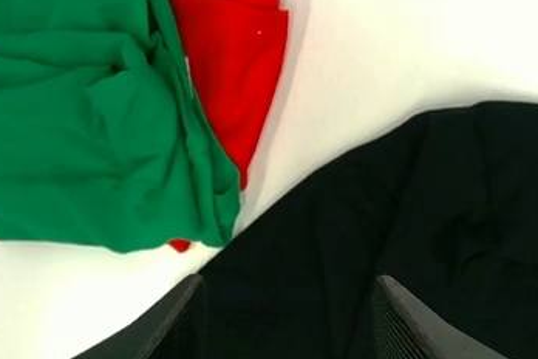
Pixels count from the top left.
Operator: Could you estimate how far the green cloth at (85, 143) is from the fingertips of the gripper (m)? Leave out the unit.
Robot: 0.345
